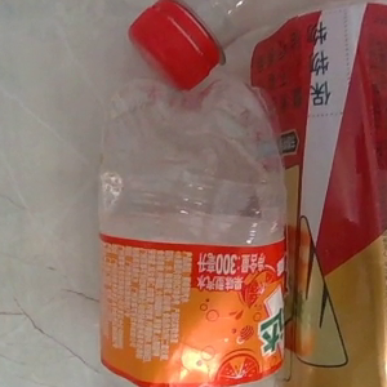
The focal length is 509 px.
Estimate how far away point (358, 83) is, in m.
0.144
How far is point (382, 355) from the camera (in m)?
0.145
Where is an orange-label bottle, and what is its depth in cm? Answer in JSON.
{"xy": [191, 312], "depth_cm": 13.8}
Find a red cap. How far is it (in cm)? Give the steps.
Location: (174, 39)
Edge pixels: (154, 63), (198, 19)
Size in the image = sqrt((198 - 154)^2 + (63 - 19)^2) = 62 px
Real size ≈ 2.0 cm
Distance from the camera = focal length * real size / size in the image = 509 * 2.0 / 62 = 16.4 cm
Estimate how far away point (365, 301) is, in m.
0.146
